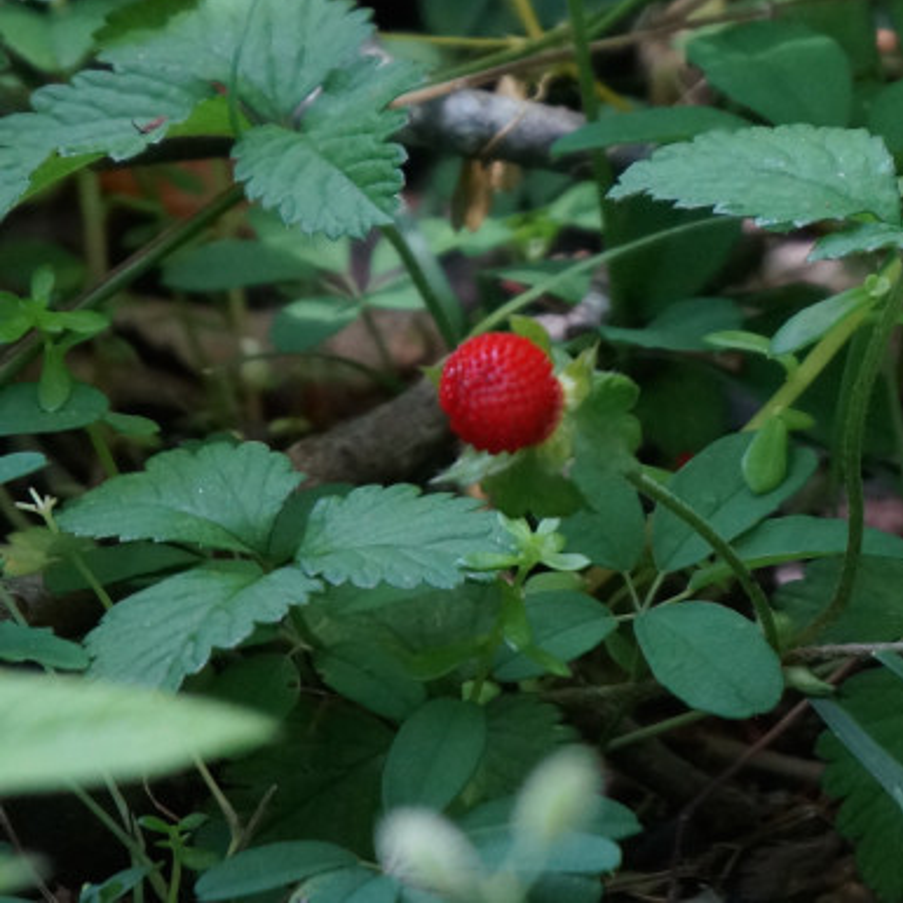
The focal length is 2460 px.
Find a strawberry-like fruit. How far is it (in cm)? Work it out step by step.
Pixel: (500, 392)
Edges: (451, 355), (550, 432)
Apparent size = sqrt((550 - 451)**2 + (432 - 355)**2) = 125 px
True size ~ 1.3 cm
Depth = focal length * true size / apparent size = 2460 * 1.3 / 125 = 25.6 cm
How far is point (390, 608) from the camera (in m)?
0.292
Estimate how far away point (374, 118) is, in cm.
29.2
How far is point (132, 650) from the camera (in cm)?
25.2
